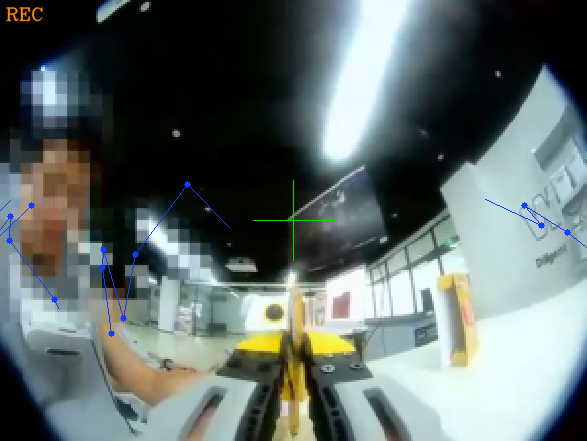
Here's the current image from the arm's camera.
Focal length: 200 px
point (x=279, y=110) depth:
1.83 meters
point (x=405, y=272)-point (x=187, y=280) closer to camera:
point (x=405, y=272)
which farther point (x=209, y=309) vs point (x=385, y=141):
point (x=209, y=309)
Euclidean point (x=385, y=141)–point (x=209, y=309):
5.46 meters
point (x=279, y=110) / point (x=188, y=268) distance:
4.77 meters
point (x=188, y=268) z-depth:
4.81 meters
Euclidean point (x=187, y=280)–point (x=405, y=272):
5.93 meters
